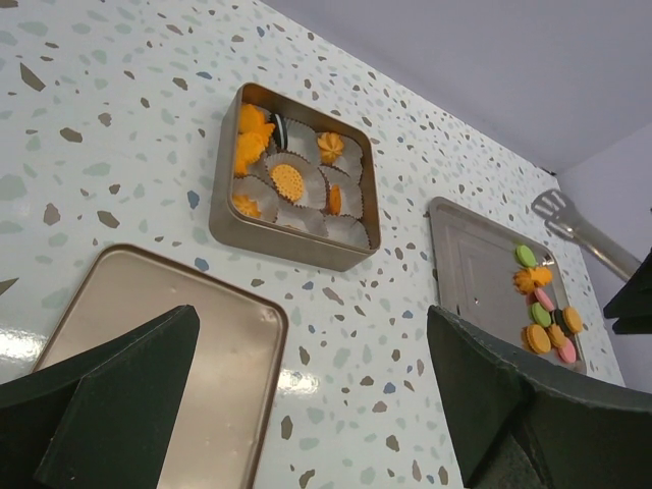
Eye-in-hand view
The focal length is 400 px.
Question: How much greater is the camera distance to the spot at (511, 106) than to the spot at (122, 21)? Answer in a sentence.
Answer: The depth gap between the spot at (122, 21) and the farther spot at (511, 106) is 0.383 m.

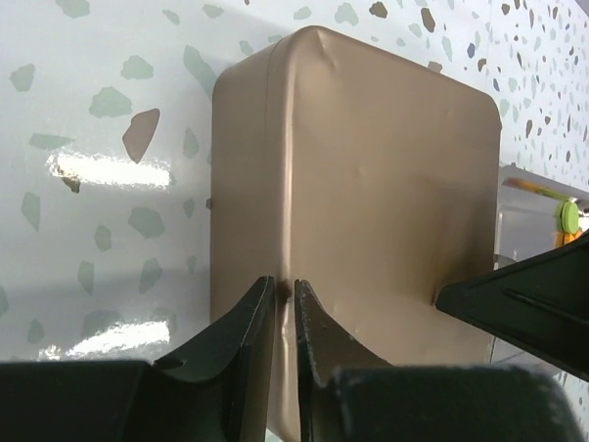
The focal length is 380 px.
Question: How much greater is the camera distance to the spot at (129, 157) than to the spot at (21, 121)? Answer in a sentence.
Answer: The depth gap between the spot at (21, 121) and the farther spot at (129, 157) is 0.025 m.

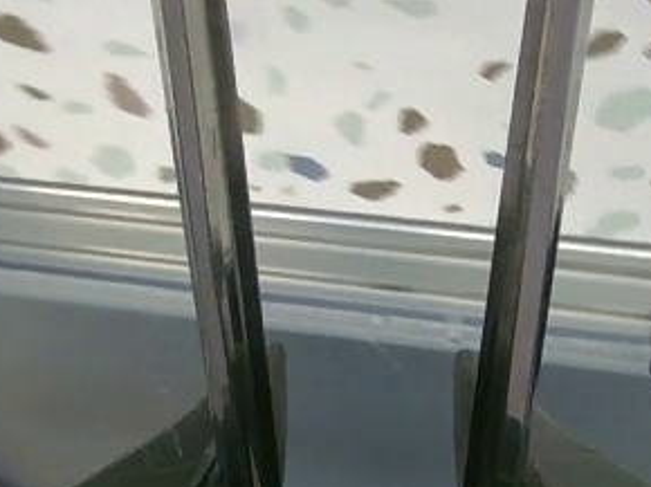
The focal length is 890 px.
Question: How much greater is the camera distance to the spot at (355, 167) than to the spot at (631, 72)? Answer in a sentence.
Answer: The depth gap between the spot at (631, 72) and the farther spot at (355, 167) is 0.063 m.

